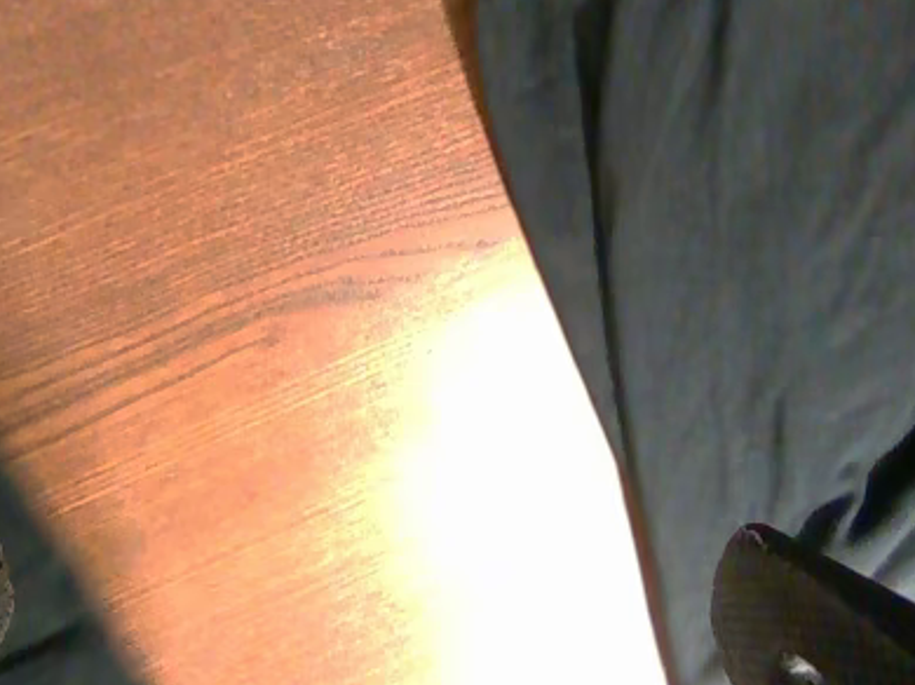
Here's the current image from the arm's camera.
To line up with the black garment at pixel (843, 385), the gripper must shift right.
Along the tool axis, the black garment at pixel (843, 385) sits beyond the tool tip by 9 inches.
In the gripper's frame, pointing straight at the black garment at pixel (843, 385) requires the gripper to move down.
